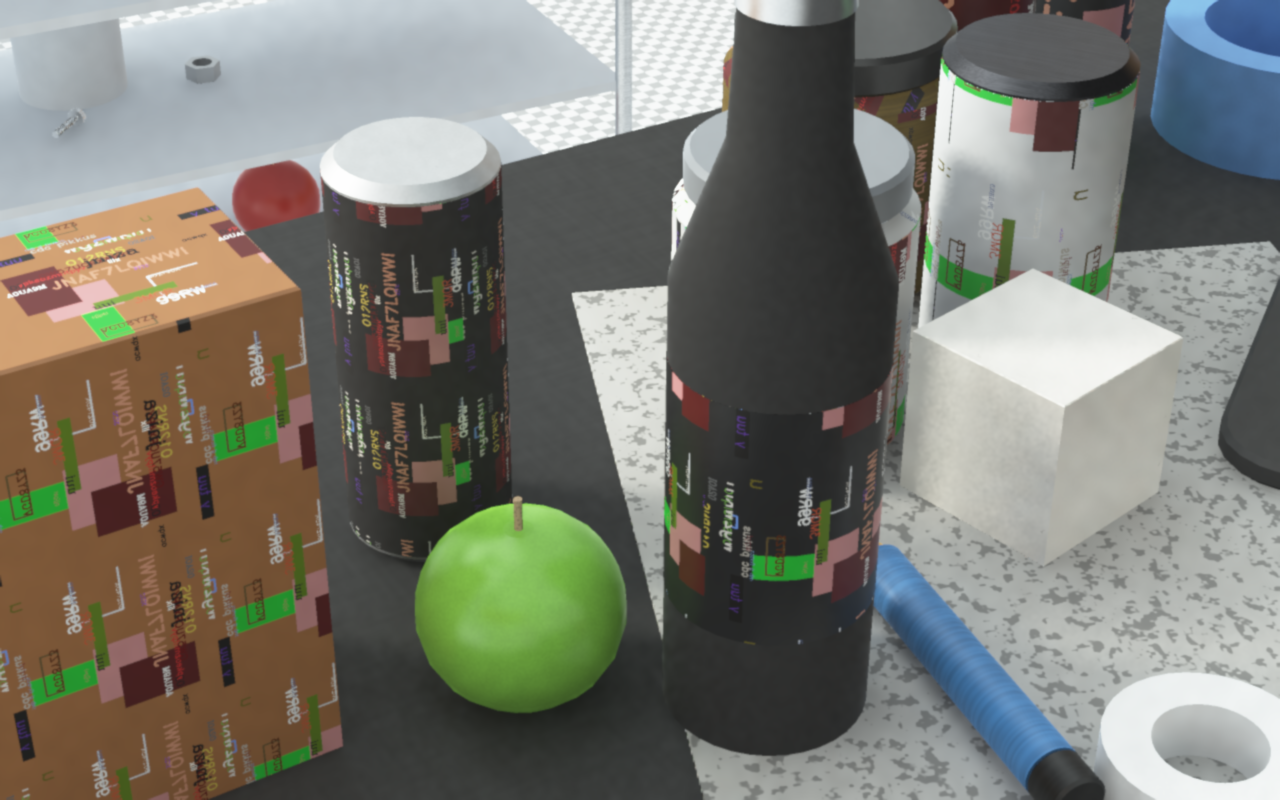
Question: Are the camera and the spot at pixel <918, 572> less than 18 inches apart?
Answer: no

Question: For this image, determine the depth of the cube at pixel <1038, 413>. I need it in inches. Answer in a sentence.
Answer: I'd estimate 26.0 inches.

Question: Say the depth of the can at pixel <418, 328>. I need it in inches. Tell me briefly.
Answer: Around 25.0 inches.

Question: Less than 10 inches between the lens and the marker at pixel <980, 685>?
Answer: no

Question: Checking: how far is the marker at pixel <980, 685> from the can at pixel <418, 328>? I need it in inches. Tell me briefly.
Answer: Approximately 7.6 inches.

